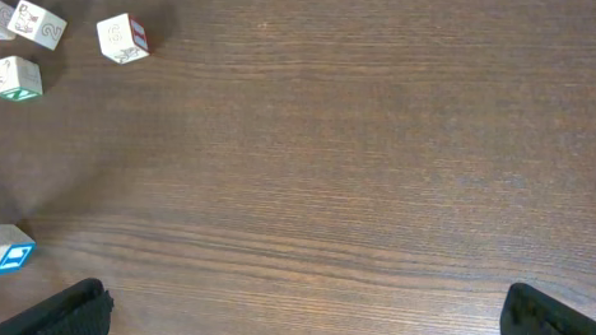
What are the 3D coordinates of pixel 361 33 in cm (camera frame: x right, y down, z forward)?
(5.5, -11.7, 35.6)

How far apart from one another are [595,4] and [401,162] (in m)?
0.205

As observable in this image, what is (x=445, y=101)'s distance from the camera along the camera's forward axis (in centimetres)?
34.0

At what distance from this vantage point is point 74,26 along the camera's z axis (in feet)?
1.315

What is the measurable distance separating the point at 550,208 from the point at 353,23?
22.1 centimetres

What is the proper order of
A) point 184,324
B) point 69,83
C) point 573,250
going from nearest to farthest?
point 573,250, point 184,324, point 69,83

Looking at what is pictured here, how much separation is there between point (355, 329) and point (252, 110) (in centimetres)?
20.3

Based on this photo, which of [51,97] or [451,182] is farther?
[51,97]

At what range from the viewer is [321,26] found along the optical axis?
0.362 metres

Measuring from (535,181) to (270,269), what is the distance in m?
0.226

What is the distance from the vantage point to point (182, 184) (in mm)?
371

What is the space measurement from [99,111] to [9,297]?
0.192m

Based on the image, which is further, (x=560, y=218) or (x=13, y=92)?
(x=13, y=92)

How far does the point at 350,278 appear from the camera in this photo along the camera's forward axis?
342 mm

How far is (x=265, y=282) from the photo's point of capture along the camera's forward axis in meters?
0.353

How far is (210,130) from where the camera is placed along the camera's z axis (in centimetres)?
37.1

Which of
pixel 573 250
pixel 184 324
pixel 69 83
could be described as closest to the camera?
pixel 573 250

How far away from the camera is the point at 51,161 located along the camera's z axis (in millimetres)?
393

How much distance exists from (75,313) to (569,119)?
0.363 meters

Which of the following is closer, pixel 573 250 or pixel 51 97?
pixel 573 250

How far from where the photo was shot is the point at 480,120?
1.099ft

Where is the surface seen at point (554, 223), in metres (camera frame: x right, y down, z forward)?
(0.201, 0.044, 0.320)

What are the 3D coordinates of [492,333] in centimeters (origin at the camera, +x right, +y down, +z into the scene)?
(15.1, 12.9, 32.2)
